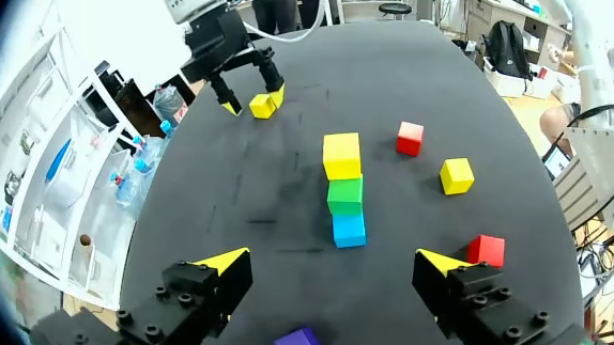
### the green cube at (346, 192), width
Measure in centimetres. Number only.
3

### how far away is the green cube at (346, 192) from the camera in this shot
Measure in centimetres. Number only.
20

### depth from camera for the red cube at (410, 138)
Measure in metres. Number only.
0.26

